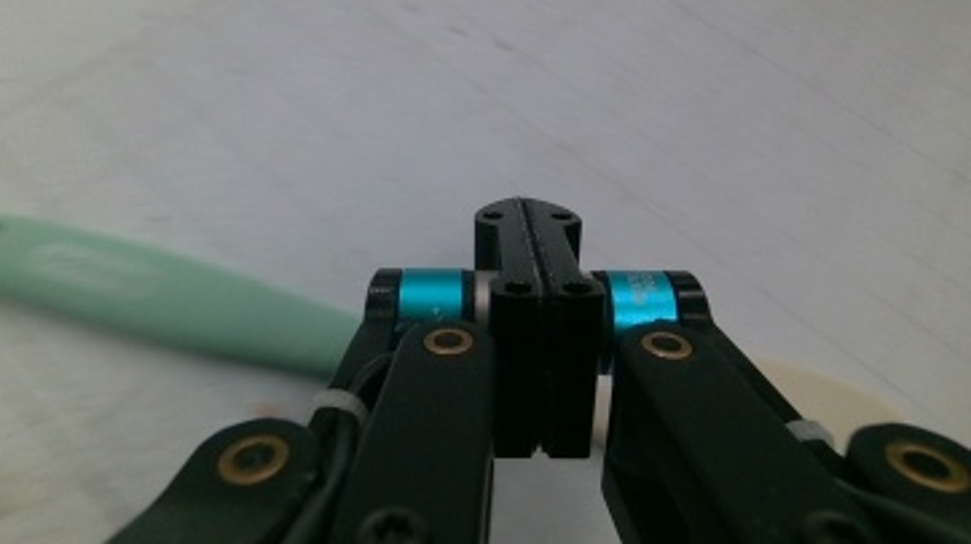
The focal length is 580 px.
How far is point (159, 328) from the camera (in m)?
0.116
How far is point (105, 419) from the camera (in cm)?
10.8
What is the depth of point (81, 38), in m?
0.152
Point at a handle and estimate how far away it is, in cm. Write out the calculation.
Pixel: (138, 290)
Endpoints: (132, 333), (156, 250)
Size in pixels = sqrt((156 - 132)^2 + (333 - 250)^2) = 86 px
Physical size: about 1.8 cm
Depth = focal length * physical size / size in pixels = 580 * 1.8 / 86 = 12.1 cm
